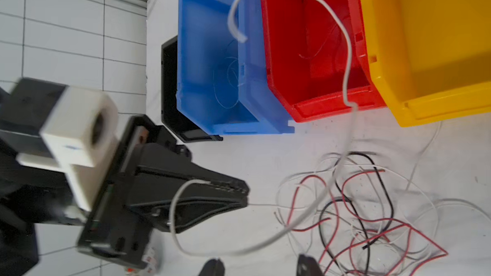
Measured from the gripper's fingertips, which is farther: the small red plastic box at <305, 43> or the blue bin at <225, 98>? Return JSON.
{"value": "blue bin"}

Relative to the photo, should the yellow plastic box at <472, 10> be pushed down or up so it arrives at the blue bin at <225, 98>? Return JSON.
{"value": "down"}

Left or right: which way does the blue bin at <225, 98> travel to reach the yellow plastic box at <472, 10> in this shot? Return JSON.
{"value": "right"}

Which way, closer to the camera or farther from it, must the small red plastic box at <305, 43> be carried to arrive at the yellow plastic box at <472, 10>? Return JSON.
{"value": "closer"}

